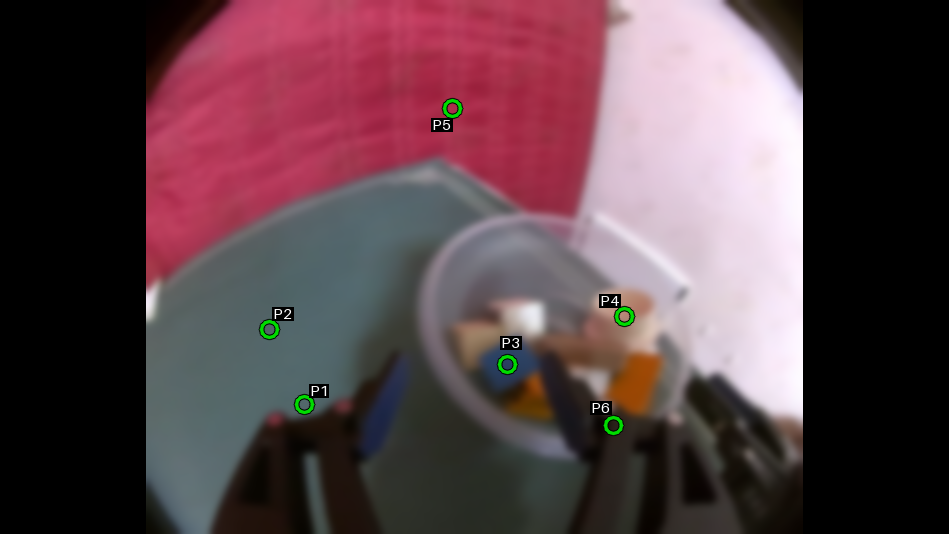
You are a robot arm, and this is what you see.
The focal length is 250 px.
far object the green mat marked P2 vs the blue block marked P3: the green mat
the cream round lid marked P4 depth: 16 cm
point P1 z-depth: 14 cm
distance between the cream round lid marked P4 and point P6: 12 cm
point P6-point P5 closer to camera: point P6
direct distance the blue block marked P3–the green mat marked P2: 21 cm
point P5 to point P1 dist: 49 cm
